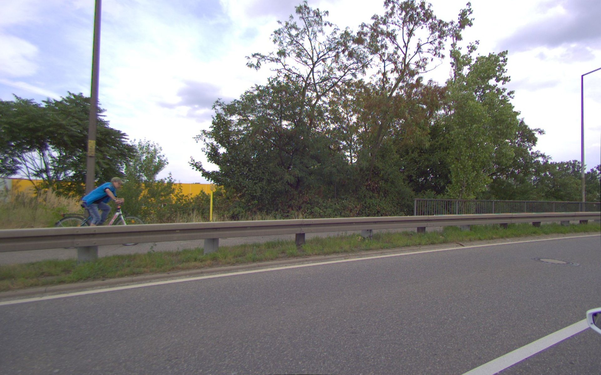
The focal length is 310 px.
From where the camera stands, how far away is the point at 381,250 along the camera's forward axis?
7226mm

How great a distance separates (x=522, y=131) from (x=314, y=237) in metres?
20.1

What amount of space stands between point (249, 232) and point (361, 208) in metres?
8.07

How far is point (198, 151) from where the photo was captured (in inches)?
427

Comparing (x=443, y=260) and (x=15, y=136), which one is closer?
(x=443, y=260)

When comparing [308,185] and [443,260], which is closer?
[443,260]

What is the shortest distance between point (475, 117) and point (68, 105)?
58.2 feet

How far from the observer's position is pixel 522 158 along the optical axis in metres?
20.1

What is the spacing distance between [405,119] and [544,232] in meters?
6.12

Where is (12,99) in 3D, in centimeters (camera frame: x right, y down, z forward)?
(-1124, -335, 1192)

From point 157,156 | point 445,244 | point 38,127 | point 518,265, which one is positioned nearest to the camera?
point 518,265

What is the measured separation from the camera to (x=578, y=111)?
18720mm

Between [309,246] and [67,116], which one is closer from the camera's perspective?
[309,246]

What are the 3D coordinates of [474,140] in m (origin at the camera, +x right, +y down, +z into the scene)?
(8.03, -2.20, 14.41)

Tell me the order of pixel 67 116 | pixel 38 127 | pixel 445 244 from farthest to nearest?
pixel 67 116 → pixel 38 127 → pixel 445 244

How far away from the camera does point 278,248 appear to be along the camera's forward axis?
6.91m

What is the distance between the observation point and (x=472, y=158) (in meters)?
14.6

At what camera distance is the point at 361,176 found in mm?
14070

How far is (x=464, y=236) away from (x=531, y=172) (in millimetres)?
16384

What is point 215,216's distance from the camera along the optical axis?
396 inches

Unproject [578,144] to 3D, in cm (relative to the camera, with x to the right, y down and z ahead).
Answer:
(1666, -266, 1864)

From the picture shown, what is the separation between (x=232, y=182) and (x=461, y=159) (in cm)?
1067

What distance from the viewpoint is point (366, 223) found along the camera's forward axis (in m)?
7.72
